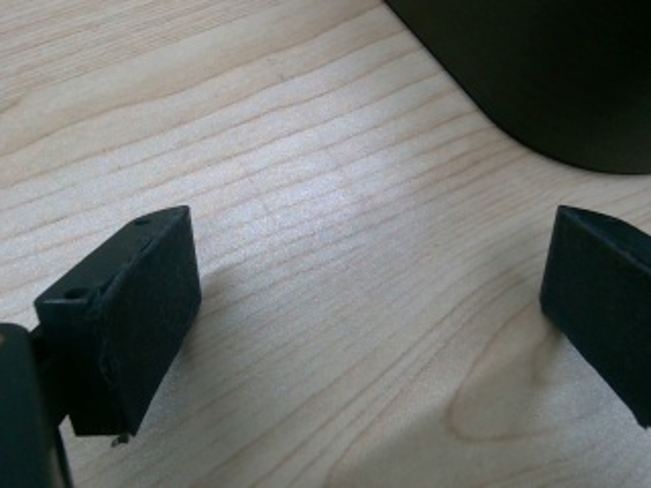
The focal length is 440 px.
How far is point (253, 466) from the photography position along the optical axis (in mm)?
87

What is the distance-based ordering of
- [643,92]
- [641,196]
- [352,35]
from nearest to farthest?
[643,92], [641,196], [352,35]

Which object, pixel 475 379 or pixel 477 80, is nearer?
pixel 475 379

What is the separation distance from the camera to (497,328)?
98 mm

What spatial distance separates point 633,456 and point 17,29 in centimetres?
19.9

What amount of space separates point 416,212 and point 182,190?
0.06 metres

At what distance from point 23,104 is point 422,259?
119 millimetres

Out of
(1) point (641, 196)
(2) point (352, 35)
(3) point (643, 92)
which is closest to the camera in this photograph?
(3) point (643, 92)

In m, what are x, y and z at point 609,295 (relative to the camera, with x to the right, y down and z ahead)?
(0.047, 0.009, 0.071)

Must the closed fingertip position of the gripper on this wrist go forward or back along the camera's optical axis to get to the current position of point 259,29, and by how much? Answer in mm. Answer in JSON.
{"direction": "forward", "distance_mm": 27}

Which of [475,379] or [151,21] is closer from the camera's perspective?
[475,379]

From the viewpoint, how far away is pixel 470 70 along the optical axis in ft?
0.38

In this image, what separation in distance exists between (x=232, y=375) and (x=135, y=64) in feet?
0.32

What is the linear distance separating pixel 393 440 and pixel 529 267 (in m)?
0.05

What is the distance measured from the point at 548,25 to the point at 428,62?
4.6 cm

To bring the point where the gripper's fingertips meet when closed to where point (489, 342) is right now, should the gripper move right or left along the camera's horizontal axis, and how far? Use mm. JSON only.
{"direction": "right", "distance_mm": 22}

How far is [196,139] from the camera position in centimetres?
12.1

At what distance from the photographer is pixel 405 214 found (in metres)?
0.11

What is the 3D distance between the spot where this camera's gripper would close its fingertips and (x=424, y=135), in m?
0.04

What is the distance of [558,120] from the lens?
0.10m

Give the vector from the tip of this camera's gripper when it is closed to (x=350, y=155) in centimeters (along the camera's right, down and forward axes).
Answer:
(-0.7, -2.6, 0.7)

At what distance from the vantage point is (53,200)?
114 millimetres

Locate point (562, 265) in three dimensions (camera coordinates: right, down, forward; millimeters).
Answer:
(46, 4, 83)

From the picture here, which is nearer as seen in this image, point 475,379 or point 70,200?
point 475,379

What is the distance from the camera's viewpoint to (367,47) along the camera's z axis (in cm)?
13.4

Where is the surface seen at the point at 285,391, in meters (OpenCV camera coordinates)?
(-0.008, 0.031, 0.093)

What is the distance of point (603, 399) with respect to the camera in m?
0.09
